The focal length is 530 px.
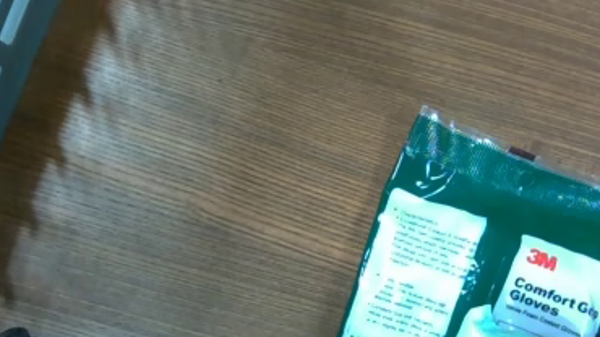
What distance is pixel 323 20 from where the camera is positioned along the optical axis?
0.288m

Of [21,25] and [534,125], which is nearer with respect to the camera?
[21,25]

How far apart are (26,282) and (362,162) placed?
0.617ft

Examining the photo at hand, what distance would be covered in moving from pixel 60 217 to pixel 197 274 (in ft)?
0.256

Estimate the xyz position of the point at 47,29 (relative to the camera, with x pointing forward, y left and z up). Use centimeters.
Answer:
(28.7, 13.5, 7.5)

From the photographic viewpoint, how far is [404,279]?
26.7 centimetres

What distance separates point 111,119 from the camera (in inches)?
11.21

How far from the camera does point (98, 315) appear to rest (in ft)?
0.914

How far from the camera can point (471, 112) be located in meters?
0.285

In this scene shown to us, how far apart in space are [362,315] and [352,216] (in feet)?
0.169

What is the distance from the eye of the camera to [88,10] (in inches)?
11.35

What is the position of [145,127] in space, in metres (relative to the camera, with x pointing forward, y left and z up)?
(0.284, 0.082, 0.022)

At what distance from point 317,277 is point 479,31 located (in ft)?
0.531

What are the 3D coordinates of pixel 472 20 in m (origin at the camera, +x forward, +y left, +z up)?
(0.289, -0.096, 0.082)

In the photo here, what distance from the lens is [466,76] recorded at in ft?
0.940

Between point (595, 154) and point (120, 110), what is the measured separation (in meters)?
0.260

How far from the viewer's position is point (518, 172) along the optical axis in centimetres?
27.7

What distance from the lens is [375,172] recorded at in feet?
0.929

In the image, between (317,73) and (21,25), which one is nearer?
(21,25)

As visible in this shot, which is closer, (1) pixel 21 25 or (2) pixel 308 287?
(1) pixel 21 25

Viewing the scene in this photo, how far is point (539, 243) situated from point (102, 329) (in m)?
0.232
